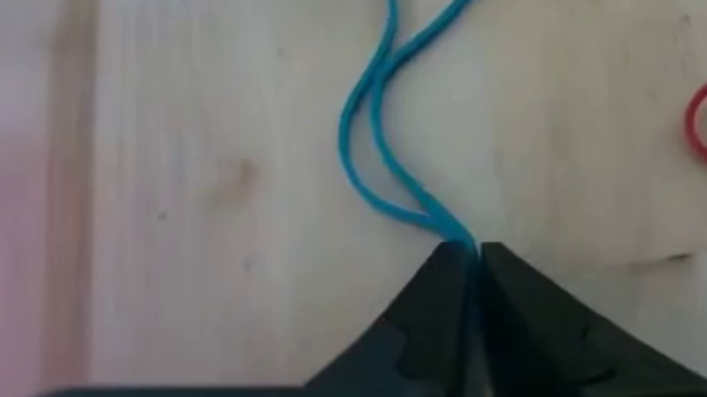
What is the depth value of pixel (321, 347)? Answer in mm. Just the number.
99

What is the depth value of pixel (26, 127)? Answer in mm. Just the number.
120

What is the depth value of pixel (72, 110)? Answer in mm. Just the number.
119

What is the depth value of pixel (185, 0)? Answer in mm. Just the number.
121

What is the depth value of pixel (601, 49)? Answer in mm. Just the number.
103

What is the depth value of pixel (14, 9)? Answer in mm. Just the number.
128

